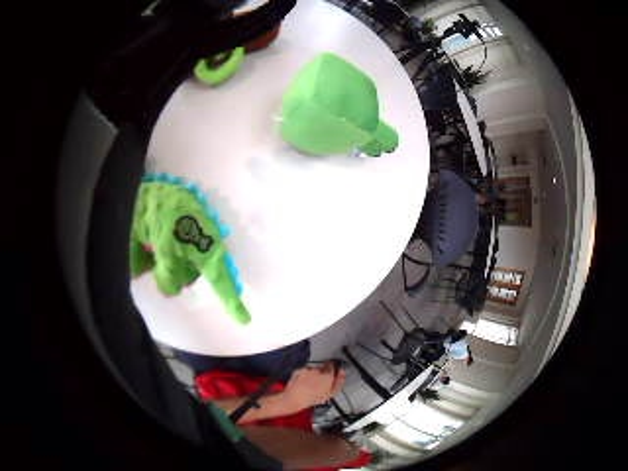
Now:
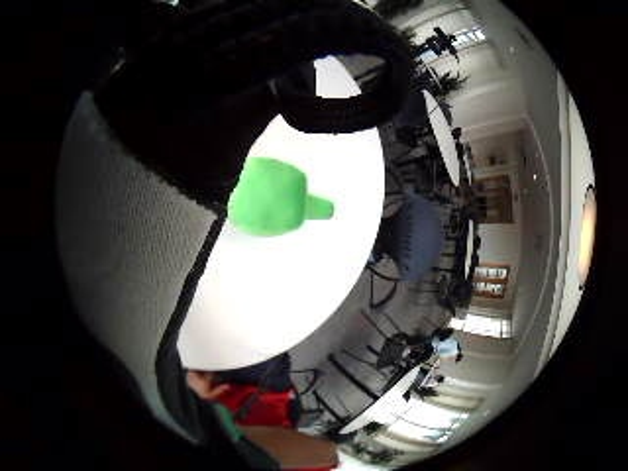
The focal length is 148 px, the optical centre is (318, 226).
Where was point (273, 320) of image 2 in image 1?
[316, 281]
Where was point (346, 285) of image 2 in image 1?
[397, 247]
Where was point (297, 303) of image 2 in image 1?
[347, 260]
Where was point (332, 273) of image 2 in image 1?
[386, 229]
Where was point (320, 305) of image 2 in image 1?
[371, 267]
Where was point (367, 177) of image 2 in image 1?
[415, 134]
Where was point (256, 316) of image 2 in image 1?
[295, 274]
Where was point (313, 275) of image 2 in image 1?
[367, 226]
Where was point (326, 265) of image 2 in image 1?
[381, 217]
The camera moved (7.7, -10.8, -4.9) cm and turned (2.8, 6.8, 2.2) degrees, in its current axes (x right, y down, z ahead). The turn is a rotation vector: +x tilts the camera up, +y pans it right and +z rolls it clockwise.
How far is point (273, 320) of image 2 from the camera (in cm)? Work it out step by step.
In image 1: (316, 281)
Lens distortion: too large to triangulate
Estimated depth ≈ 30.5 cm
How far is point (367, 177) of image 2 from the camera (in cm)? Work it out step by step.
In image 1: (415, 134)
Lens distortion: too large to triangulate
Estimated depth ≈ 41.6 cm
